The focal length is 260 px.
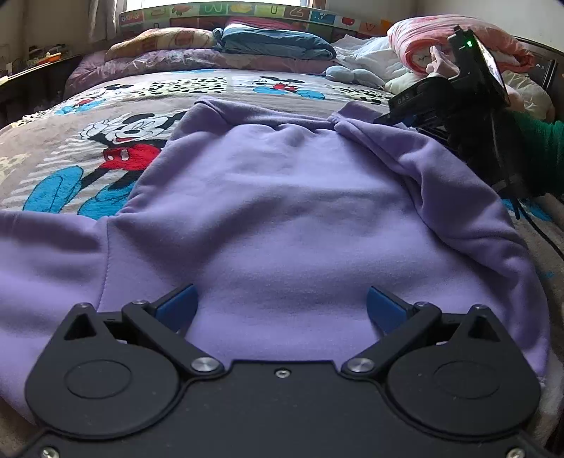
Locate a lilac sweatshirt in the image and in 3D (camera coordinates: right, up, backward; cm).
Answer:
[282, 211], at (0.0, 1.0, -18.7)

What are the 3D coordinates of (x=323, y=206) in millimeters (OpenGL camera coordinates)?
(32, 14, -198)

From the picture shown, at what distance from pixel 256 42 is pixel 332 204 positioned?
44.75 inches

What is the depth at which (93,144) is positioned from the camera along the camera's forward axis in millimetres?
294

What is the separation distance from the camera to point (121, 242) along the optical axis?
0.458 ft

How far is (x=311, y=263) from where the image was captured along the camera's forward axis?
155mm

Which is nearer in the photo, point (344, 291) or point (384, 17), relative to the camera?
point (344, 291)

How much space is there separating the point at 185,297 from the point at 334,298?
0.258 ft

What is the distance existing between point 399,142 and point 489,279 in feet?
0.497

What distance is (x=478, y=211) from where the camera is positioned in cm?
16.5

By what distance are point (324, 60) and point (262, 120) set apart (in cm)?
100.2

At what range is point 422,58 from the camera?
686 mm

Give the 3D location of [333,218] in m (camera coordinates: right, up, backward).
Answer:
(0.038, 0.005, -0.191)

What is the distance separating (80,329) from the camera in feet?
0.222

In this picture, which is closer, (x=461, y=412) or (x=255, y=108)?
(x=461, y=412)

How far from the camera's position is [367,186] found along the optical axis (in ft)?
0.765

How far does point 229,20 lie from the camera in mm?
1137

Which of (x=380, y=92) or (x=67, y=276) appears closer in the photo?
(x=67, y=276)
